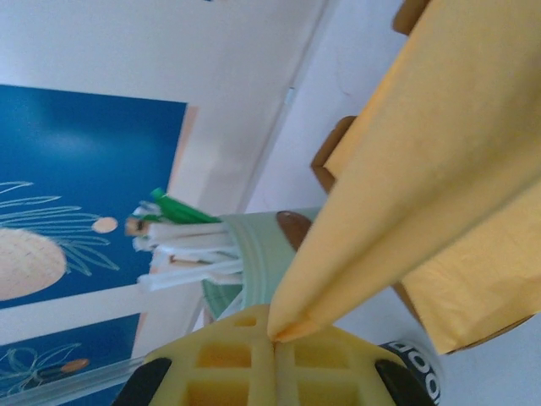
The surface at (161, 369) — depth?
Maybe 60 mm.
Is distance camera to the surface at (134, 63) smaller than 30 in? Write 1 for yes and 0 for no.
1
